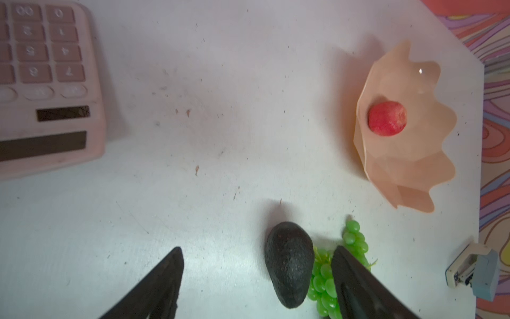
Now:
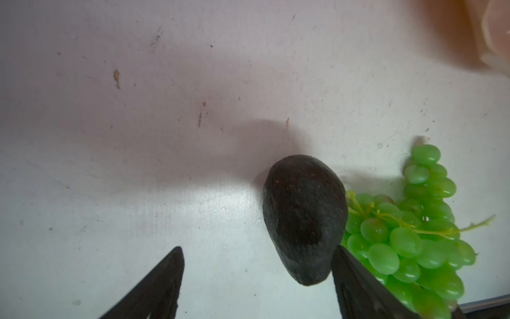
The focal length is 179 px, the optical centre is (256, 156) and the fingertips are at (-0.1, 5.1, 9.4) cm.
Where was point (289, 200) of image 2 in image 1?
[286, 247]
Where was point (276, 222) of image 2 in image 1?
[278, 260]
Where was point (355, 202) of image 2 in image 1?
[316, 253]
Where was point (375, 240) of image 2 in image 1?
[328, 277]
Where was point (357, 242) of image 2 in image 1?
[319, 280]
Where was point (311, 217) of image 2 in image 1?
[297, 257]
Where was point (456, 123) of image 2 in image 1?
[367, 208]
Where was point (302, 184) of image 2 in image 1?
[293, 238]
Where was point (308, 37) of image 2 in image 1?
[293, 158]
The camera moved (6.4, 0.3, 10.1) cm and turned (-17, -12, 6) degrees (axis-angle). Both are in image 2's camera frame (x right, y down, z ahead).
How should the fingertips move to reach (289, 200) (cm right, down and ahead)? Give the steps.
In image 1: (286, 247)
Lens distortion: small
Without the rotation = (286, 247) rotated by (17, 12, -6) degrees = (328, 185)
Parallax in x = 328 − 289 = 39 px
Pixels from centre = 328 − 256 = 72 px
Depth = (focal length × move right − pixels from centre × move ahead) ÷ parallax = (179 × 6.4 − 72 × 10.1) ÷ 39 = (1145.6 − 727.2) ÷ 39 = 418.4 ÷ 39 = 10.7 cm
Right of the camera ≈ 2.0 cm
Down from the camera ≈ 2.5 cm
From the fingertips = (right, down, depth) − fingertips = (2.0, 2.5, 10.7) − (-0.1, 5.1, 9.4) = (2.1, -2.6, 1.3) cm
Between the fingers? no
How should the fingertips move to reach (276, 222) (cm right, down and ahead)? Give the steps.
In image 1: (278, 260)
Lens distortion: small
Without the rotation = (278, 260) rotated by (17, 12, -6) degrees = (321, 197)
Parallax in x = 321 − 276 = 45 px
Pixels from centre = 321 − 256 = 65 px
Depth = (focal length × move right − pixels from centre × move ahead) ÷ parallax = (179 × 6.4 − 65 × 10.1) ÷ 45 = (1145.6 − 656.5) ÷ 45 = 489.1 ÷ 45 = 10.9 cm
Right of the camera ≈ 1.2 cm
Down from the camera ≈ 3.8 cm
From the fingertips = (right, down, depth) − fingertips = (1.2, 3.8, 10.9) − (-0.1, 5.1, 9.4) = (1.3, -1.3, 1.5) cm
Between the fingers? no
